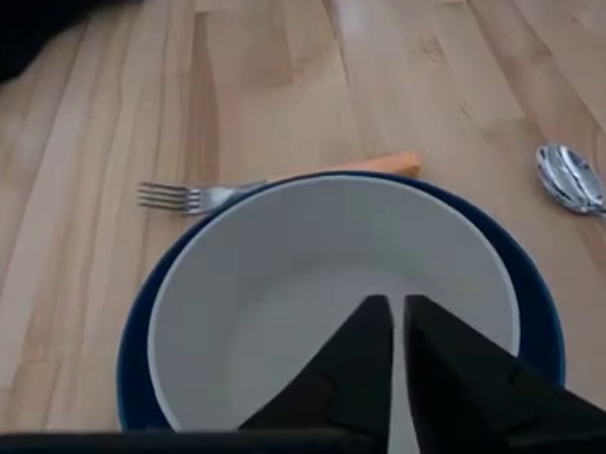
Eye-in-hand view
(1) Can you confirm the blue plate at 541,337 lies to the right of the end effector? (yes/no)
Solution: Yes
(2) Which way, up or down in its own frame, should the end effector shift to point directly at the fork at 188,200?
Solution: Down
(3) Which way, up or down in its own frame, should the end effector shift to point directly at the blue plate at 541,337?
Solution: Down
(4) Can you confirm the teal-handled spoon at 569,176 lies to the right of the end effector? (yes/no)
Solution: Yes
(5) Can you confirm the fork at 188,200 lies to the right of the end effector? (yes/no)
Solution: No
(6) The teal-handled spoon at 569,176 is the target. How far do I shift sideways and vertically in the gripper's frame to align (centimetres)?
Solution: Right by 13.3 cm / down by 3.4 cm
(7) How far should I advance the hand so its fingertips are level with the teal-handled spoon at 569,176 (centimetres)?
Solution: About 26.0 cm
